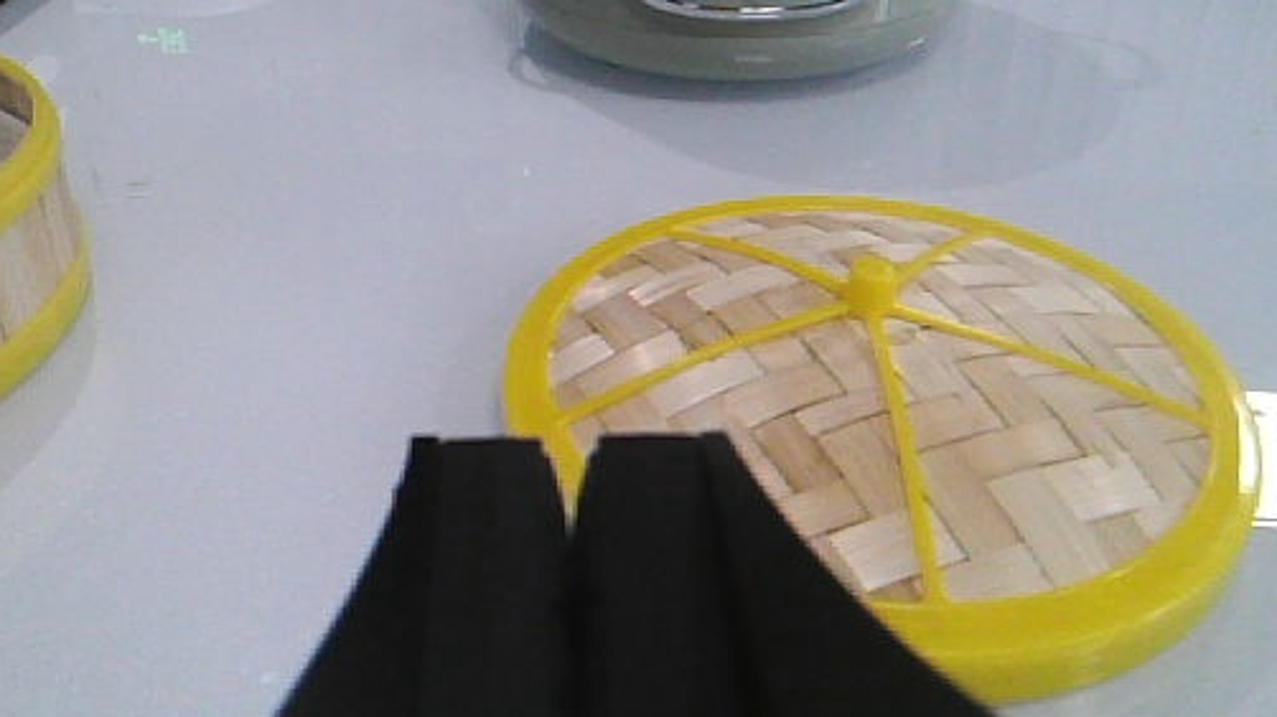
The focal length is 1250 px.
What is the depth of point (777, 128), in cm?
57.6
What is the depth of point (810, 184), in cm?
52.7
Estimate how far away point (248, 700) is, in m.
0.304
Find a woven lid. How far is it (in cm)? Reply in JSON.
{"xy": [998, 436], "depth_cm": 33.5}
